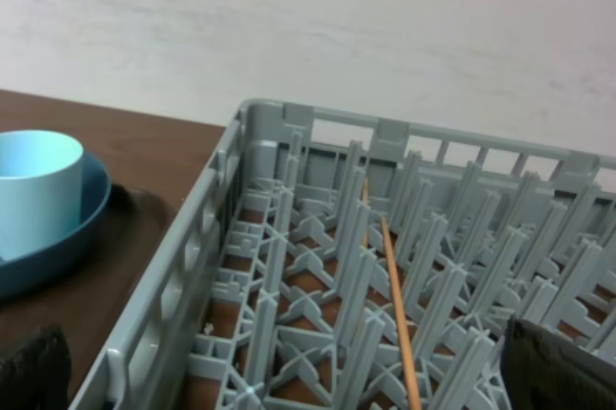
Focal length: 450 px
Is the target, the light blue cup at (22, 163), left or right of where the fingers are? Left.
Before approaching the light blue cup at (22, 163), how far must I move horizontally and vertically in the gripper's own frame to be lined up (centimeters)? 19.4 centimeters to the left, 4.5 centimeters down.
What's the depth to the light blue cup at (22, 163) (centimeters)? About 33.6 centimeters.
